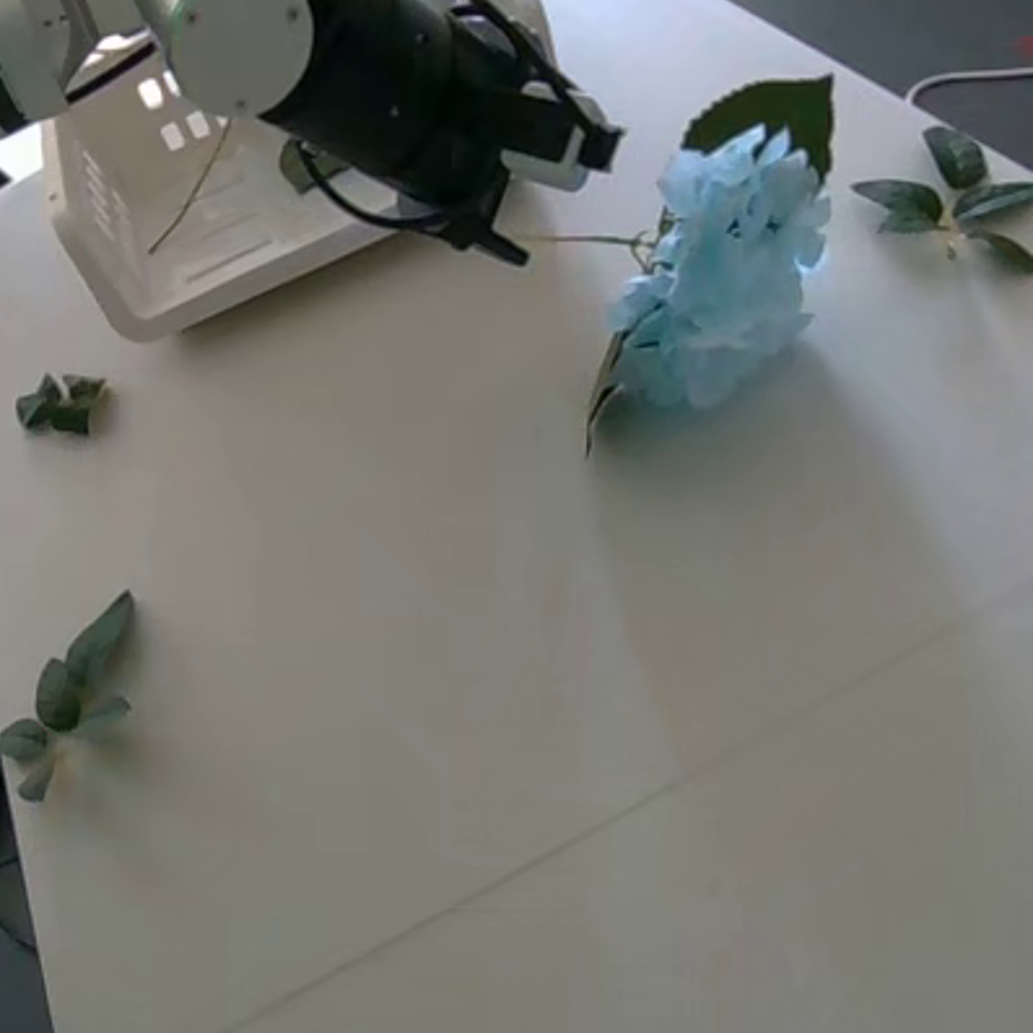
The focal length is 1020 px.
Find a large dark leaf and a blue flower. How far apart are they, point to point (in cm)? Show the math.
Large dark leaf: at (811, 112), depth ~ 55.0 cm
Blue flower: at (733, 268), depth ~ 53.6 cm
Gap across the image ~ 10.2 cm
Depth gap = 55.0 - 53.6 = 1.4 cm
Total distance = sqrt(gap across the image**2 + depth gap**2) = sqrt(10.2**2 + 1.4**2) = 10.3 cm
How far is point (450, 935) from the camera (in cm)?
47.7
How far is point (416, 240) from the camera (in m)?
0.767
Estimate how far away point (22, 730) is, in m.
0.615
